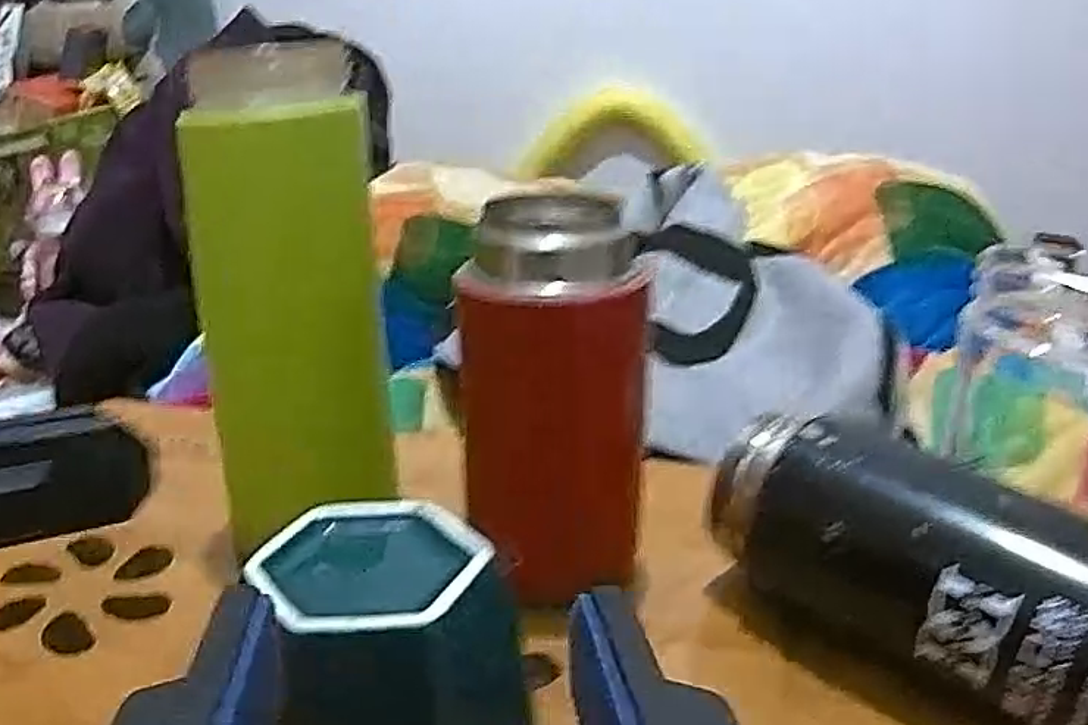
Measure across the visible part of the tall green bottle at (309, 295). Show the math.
Physical size ≈ 6.2 cm
Endpoints: (195, 306), (377, 290)
Size in the image = √((377 − 195)² + (306 − 290)²) = 183 px
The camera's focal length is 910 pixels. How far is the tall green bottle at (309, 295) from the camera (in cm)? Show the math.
Distance = focal length × physical size ÷ size in the image = 910 × 6.2 ÷ 183 = 30.8 cm
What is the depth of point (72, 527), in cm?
14.6
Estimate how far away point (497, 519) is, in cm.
28.9
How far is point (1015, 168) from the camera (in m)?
1.473
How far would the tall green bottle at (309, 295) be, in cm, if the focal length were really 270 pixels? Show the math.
Distance = focal length × physical size ÷ size in the image = 270 × 6.2 ÷ 183 = 9.1 cm
